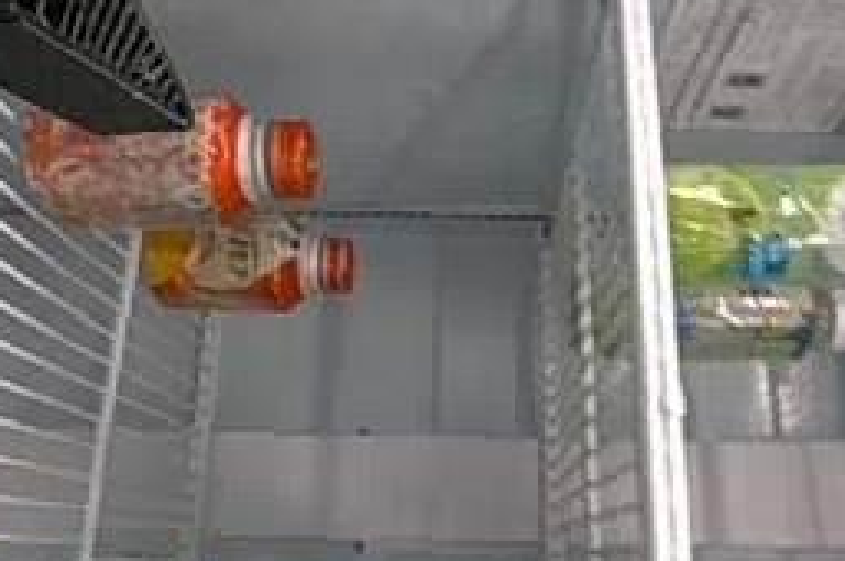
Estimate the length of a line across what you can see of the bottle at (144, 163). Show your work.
Actual size ≈ 13.1 cm
Edges: (28, 168), (315, 156)
Size in the image = √((315 - 28)² + (168 - 156)²) = 287 px
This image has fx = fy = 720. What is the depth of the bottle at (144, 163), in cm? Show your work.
Depth = focal length · actual size / size in the image = 720 · 13.1 / 287 = 32.9 cm
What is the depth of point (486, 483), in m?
0.578
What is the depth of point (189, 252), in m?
0.448
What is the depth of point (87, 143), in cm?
32.7
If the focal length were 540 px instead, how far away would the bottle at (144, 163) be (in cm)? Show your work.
Depth = focal length · actual size / size in the image = 540 · 13.1 / 287 = 24.6 cm
